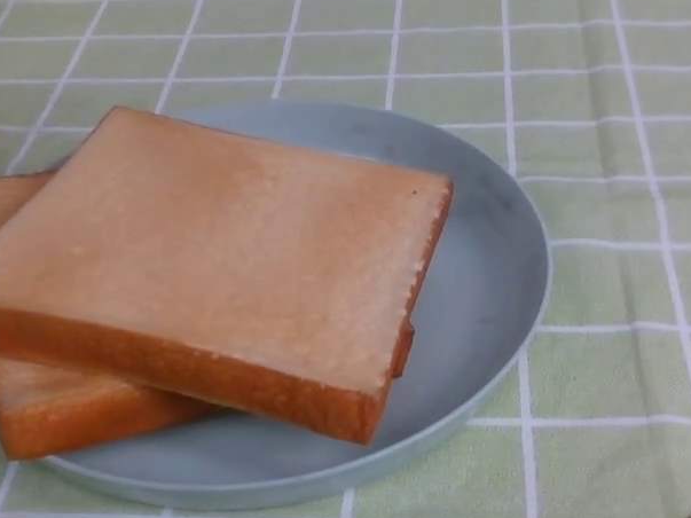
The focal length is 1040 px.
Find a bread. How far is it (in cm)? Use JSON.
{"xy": [209, 272], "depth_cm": 28.3}
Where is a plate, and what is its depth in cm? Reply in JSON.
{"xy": [224, 463], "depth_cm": 28.7}
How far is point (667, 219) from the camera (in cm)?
35.3
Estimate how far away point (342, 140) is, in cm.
38.7
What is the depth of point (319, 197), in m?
0.315
